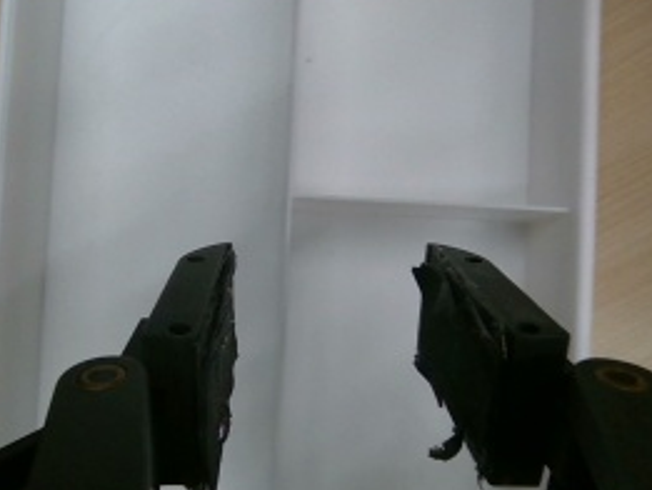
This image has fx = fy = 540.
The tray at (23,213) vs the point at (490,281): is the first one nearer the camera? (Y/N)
N
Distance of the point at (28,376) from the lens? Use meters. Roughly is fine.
Maybe 0.15 meters.
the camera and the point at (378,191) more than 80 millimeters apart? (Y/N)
Y
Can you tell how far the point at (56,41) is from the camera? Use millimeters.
Close to 166 millimeters.
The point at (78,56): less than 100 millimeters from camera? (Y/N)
N
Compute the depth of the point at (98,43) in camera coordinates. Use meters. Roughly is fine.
Somewhere near 0.17 meters.
